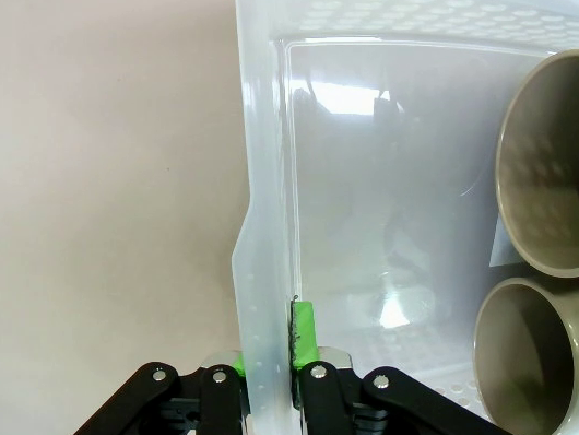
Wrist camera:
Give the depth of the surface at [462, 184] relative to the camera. 0.195 meters.
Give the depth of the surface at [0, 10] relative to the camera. 0.165 meters.
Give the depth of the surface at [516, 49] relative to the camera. 0.168 meters.
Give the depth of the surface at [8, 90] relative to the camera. 0.183 meters.
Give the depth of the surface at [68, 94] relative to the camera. 0.184 meters.
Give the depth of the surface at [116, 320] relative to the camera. 0.234 meters.
